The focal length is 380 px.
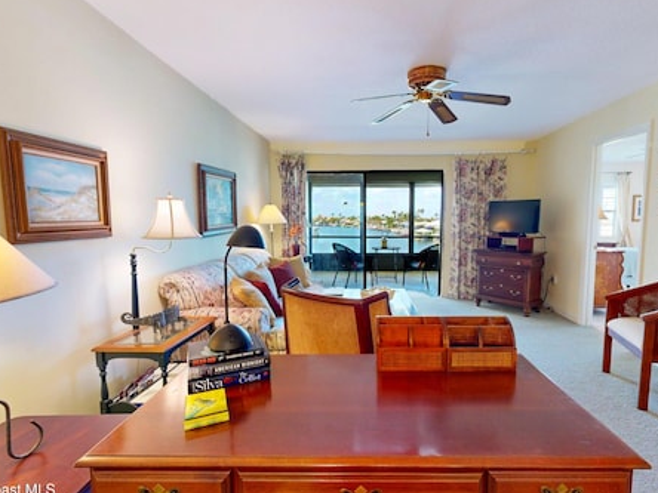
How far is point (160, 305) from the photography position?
285 centimetres

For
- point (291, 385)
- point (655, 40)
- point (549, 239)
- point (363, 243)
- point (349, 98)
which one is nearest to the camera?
point (291, 385)

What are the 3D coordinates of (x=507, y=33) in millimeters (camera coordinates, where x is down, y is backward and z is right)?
(-1330, -2263, 1122)

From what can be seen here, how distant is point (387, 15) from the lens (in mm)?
2104

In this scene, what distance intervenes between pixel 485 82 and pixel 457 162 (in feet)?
8.52

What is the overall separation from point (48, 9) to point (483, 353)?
2453mm

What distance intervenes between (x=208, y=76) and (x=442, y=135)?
3293 mm

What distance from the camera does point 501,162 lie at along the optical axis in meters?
5.53

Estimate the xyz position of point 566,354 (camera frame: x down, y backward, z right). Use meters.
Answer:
(1.04, -3.42, 2.29)

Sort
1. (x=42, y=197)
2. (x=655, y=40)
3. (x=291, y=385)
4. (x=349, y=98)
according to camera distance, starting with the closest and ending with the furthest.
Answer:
(x=291, y=385)
(x=42, y=197)
(x=655, y=40)
(x=349, y=98)

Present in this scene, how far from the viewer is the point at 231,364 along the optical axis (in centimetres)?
108

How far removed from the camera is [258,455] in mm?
794

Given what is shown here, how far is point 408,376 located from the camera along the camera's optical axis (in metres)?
1.11

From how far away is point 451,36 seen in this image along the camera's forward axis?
2316mm

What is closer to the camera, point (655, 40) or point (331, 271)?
point (655, 40)

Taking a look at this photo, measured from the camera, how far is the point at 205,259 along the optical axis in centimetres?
377

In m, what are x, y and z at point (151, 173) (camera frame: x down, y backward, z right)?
(-0.52, -2.80, -1.24)

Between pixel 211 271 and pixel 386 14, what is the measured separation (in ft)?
7.60

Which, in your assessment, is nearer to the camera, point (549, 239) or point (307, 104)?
point (307, 104)

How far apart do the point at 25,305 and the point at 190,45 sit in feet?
6.09

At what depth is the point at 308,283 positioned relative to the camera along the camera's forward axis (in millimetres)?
4468

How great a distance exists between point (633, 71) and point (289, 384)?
356 centimetres

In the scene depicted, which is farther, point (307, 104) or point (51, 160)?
point (307, 104)
